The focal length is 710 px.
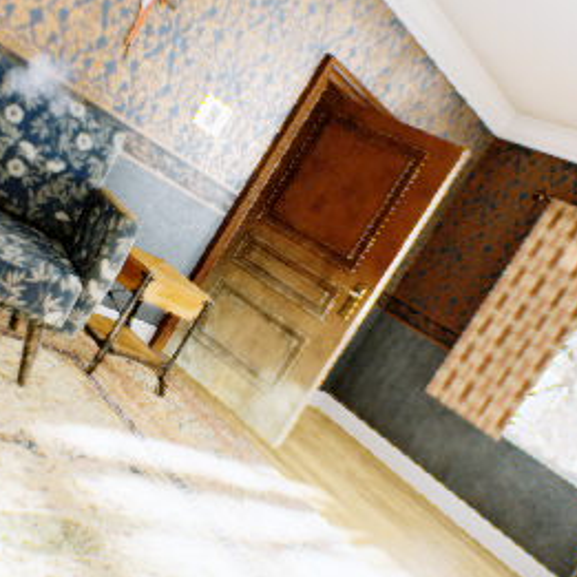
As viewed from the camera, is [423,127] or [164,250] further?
[423,127]

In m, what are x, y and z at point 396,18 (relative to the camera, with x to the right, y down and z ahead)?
(0.75, -1.98, 5.28)

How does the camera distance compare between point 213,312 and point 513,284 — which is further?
point 513,284

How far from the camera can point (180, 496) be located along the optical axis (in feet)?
9.75

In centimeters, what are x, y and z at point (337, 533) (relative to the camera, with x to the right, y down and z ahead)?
(22, 127, 383)

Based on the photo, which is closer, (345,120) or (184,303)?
(184,303)

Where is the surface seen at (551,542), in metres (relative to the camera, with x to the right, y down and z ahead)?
(1.83, 1.82, 5.54)

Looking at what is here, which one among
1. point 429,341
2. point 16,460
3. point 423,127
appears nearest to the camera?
point 16,460

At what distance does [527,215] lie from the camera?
639 centimetres

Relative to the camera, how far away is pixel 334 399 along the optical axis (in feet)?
22.5

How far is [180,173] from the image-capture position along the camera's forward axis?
4597 millimetres

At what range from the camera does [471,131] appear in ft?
21.4

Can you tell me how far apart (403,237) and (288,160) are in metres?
1.07

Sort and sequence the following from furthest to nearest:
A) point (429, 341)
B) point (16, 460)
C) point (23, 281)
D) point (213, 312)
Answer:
1. point (429, 341)
2. point (213, 312)
3. point (23, 281)
4. point (16, 460)

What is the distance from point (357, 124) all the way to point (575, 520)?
10.6 ft

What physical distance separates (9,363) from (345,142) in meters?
2.82

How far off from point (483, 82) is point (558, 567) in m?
3.75

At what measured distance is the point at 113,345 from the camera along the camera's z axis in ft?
12.3

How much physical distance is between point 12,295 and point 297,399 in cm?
242

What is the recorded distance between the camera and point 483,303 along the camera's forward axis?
20.5ft

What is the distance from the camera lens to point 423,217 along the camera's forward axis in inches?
183

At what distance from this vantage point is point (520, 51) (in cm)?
532

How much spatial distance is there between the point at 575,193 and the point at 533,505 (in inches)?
98.8
